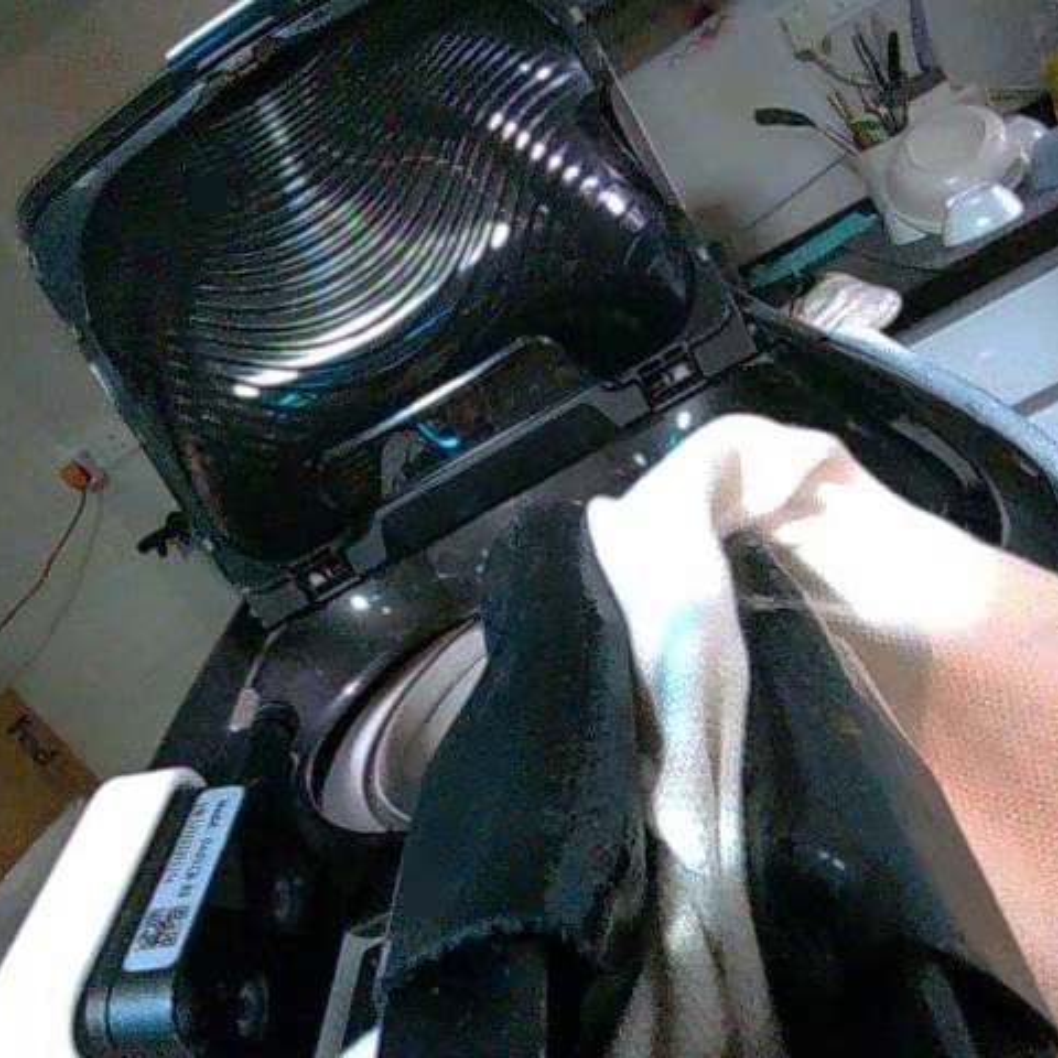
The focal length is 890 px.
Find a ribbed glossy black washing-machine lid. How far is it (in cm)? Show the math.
Location: (371, 254)
Endpoints: (117, 401), (611, 119)
Apparent span = √((611 − 117)² + (401 − 119)²) = 569 px
Actual span ≈ 45.3 cm
Depth = focal length × actual span / apparent span = 890 × 45.3 / 569 = 70.9 cm
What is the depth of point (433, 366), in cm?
69.2
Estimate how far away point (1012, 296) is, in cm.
101.1
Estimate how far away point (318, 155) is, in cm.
67.7
